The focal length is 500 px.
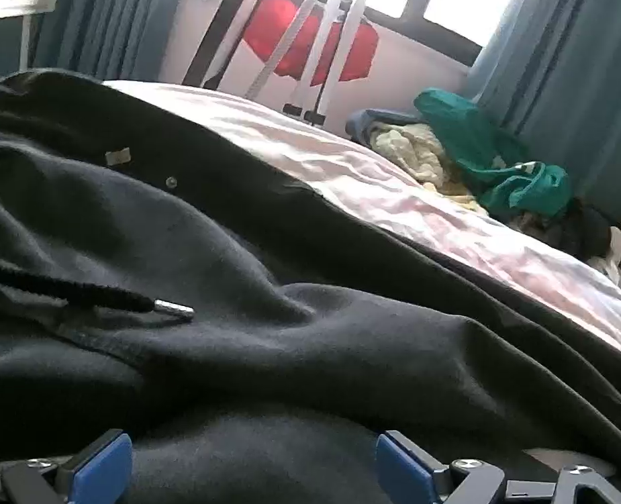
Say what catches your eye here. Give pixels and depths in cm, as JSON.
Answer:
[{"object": "black drawstring", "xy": [90, 294], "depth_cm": 22.4}]

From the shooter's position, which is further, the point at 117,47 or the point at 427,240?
the point at 117,47

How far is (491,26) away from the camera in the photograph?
173.4 centimetres

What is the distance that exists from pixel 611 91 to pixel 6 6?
210.2cm

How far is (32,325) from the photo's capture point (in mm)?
199

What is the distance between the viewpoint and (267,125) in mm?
643

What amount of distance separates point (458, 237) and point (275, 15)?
0.975 m

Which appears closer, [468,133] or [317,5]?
[317,5]

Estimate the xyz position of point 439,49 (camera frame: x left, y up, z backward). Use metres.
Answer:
(-0.506, 0.785, -1.758)

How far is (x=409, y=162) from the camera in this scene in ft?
5.015

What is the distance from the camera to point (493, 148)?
1601 millimetres

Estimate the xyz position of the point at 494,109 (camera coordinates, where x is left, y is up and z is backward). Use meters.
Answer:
(-0.666, 0.522, -1.655)

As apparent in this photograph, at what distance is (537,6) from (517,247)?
127.4cm

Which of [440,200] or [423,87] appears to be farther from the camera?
[423,87]

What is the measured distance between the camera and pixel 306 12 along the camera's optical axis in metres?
1.186

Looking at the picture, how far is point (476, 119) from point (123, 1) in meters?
1.328

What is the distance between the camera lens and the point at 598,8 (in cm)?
142.9

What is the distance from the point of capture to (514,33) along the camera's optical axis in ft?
5.012
